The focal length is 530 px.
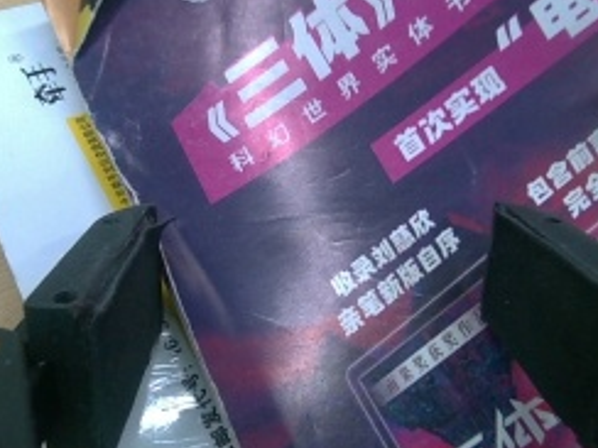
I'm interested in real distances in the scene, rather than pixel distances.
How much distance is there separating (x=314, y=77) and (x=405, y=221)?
0.106 feet

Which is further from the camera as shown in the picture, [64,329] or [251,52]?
[251,52]

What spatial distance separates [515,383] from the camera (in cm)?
9.0

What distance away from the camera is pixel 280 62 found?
10.3cm

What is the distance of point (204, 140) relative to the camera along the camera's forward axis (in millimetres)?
101

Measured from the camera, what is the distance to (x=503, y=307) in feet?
0.292

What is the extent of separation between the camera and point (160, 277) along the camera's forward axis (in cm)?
9.5

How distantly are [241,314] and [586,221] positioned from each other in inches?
2.47

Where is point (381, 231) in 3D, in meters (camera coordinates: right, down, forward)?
(0.015, 0.001, 0.097)

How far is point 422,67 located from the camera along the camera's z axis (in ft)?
0.329

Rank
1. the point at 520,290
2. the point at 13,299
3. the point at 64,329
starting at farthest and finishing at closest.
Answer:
the point at 13,299 → the point at 520,290 → the point at 64,329

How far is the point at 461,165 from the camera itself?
9.9 centimetres

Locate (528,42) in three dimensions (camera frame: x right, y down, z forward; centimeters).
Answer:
(4.2, -3.3, 9.8)

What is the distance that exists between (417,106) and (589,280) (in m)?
0.044

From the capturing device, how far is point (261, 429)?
0.275ft

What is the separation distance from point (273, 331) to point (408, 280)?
2.5 cm

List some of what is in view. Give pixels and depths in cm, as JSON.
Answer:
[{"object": "white sheet", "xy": [11, 148], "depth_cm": 12.1}]
